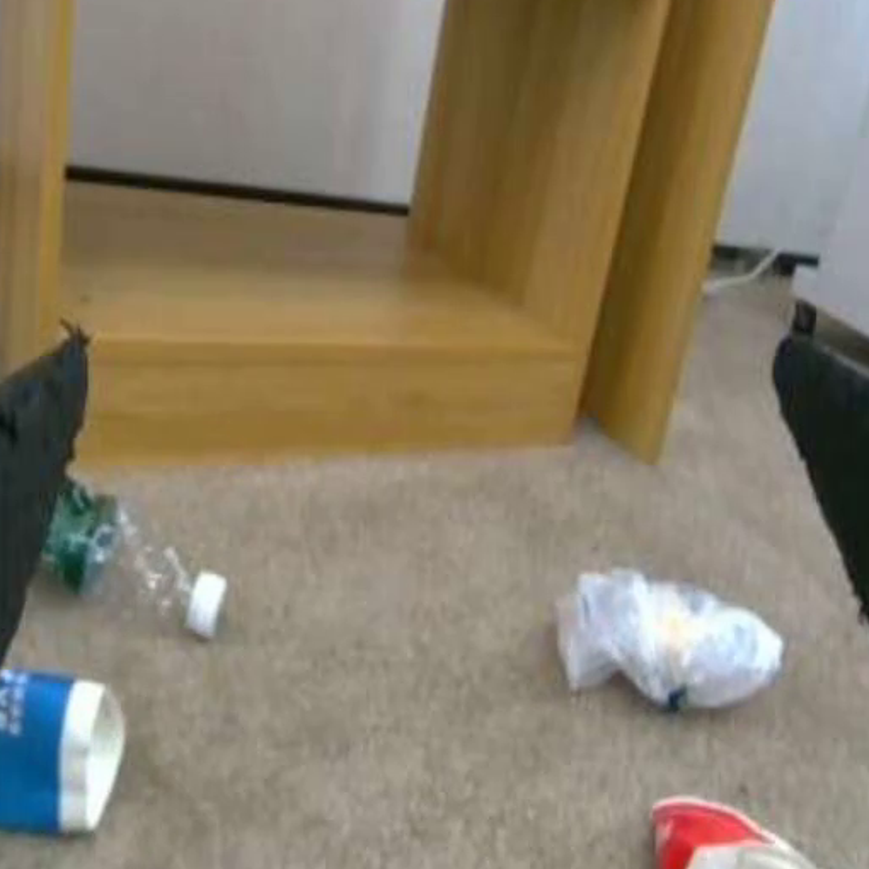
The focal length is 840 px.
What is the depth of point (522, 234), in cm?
100.4
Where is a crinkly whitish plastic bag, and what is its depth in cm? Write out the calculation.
Pixel: (692, 648)
Edge pixels: (558, 619), (779, 666)
Span in the image = √((779 - 558)² + (666 - 619)²) = 226 px
Real span ≈ 16.1 cm
Depth = focal length · real span / span in the image = 840 · 16.1 / 226 = 59.8 cm
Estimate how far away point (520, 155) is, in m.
1.008
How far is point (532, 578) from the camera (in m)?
0.721
